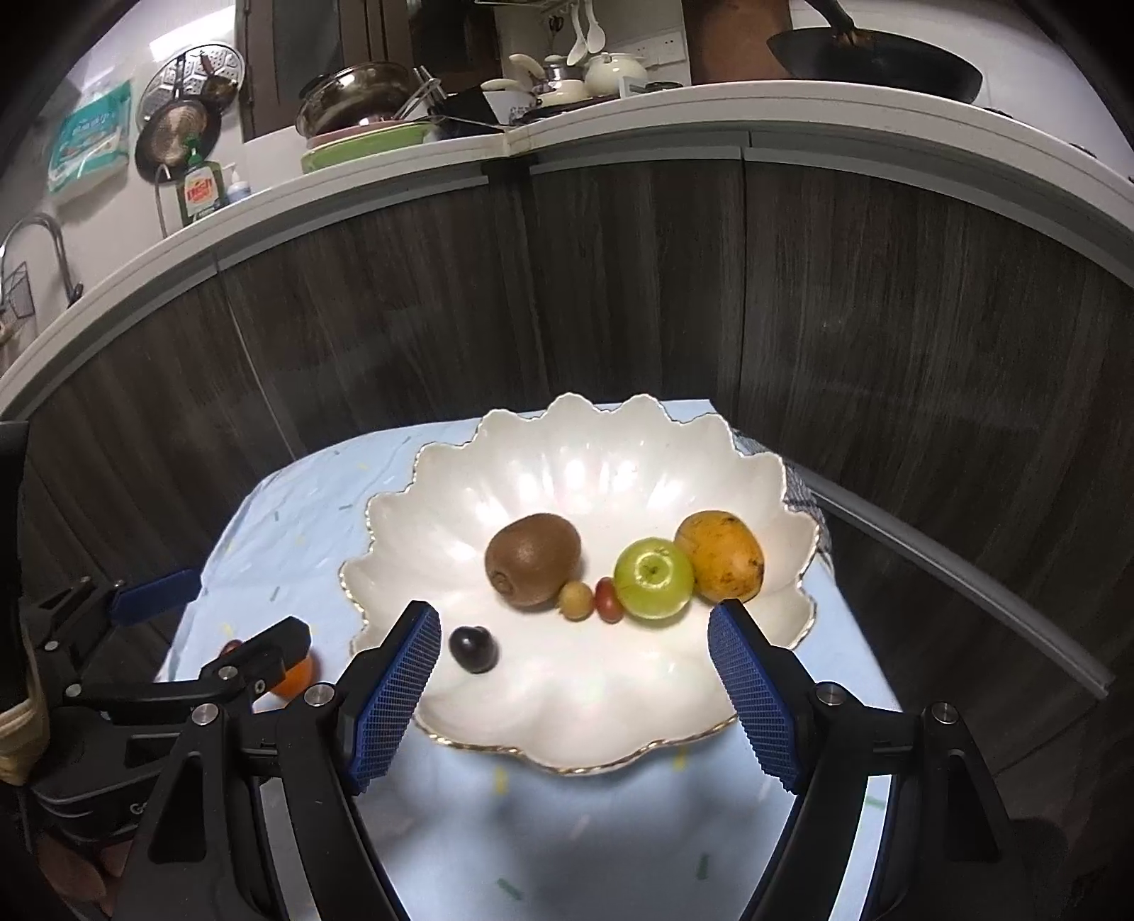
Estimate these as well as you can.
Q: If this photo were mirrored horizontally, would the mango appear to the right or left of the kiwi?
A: left
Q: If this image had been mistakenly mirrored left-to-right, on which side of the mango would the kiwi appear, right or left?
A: right
